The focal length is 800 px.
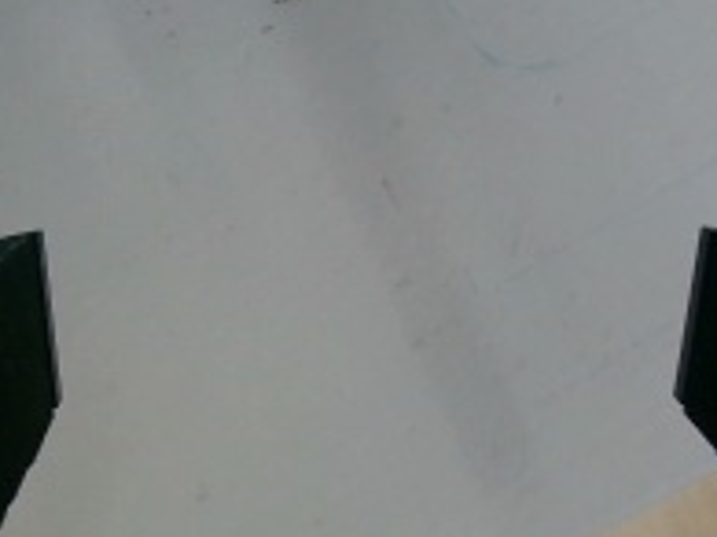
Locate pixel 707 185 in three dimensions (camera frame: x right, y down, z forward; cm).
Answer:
(15.3, -3.7, 36.8)

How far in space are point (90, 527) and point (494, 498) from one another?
18.0 cm

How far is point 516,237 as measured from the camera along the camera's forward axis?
360 millimetres

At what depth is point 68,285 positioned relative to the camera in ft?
1.118

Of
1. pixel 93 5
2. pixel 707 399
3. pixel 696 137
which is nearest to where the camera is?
pixel 707 399

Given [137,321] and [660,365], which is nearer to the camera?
[137,321]

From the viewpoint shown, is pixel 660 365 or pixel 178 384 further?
pixel 660 365

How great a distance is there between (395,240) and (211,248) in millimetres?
81

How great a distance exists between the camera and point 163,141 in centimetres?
34.0

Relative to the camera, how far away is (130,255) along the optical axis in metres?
0.342

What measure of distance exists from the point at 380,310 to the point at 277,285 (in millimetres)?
47

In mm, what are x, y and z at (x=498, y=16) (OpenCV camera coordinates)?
(60, -111, 351)

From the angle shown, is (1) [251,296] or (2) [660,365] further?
(2) [660,365]

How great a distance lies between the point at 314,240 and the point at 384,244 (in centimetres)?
3.1

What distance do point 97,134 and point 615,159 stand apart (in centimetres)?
22.8

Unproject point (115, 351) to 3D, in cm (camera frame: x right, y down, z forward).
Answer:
(-10.7, 3.6, 34.5)

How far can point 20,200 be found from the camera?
33.5cm

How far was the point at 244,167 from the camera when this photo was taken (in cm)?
34.4

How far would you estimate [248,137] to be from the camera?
0.344 m

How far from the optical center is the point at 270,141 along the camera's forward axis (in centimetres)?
34.5

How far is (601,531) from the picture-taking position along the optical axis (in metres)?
0.376

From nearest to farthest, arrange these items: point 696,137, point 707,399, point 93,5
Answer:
point 707,399, point 93,5, point 696,137

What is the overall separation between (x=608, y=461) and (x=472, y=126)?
0.529 ft
